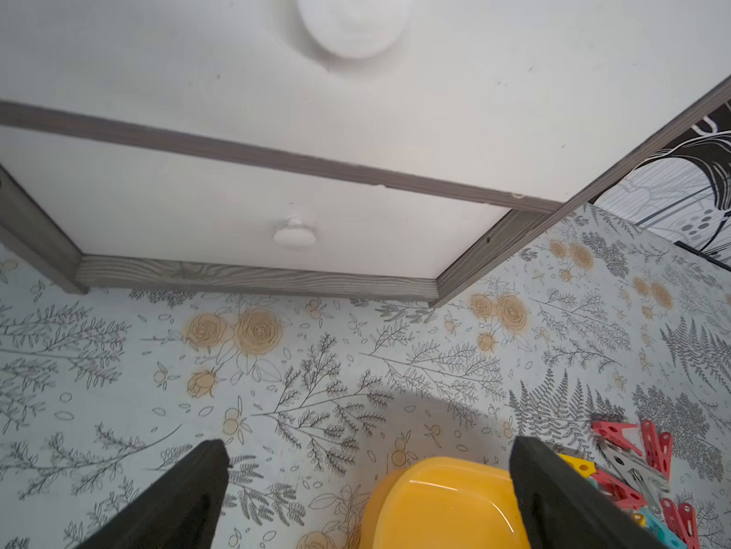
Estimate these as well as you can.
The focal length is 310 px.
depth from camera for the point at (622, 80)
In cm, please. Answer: approximately 11.5 centimetres
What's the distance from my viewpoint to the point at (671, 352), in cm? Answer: approximately 40.9 centimetres
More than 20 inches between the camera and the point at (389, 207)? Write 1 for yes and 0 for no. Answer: 0
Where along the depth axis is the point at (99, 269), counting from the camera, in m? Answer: approximately 0.225 metres
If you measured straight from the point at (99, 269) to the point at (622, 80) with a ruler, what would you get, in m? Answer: approximately 0.316 metres
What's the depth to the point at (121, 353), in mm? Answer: approximately 228 millimetres
